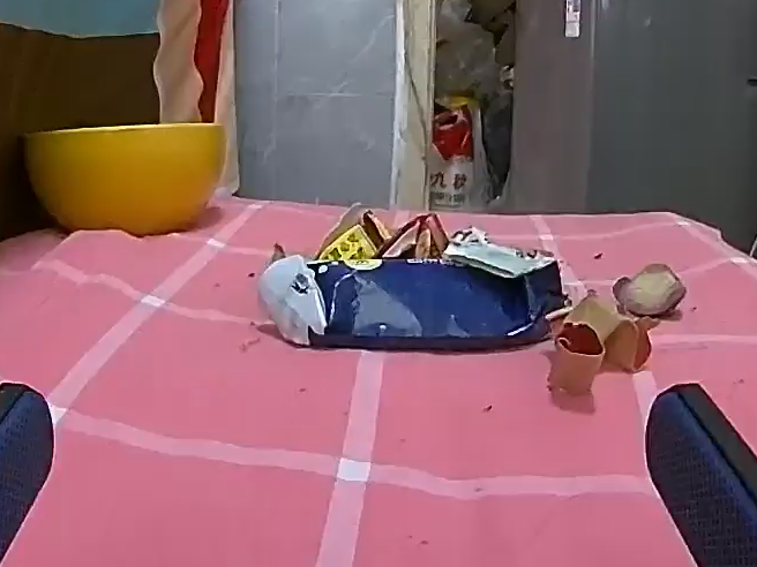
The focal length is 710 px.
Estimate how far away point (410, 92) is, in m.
0.908
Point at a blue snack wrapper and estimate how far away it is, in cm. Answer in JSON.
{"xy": [392, 303], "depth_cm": 27.9}
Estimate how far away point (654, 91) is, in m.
1.246
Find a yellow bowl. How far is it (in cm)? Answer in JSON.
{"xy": [136, 178], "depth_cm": 40.2}
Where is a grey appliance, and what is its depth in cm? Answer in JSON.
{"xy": [656, 53], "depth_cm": 123.4}
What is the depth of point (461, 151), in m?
1.807
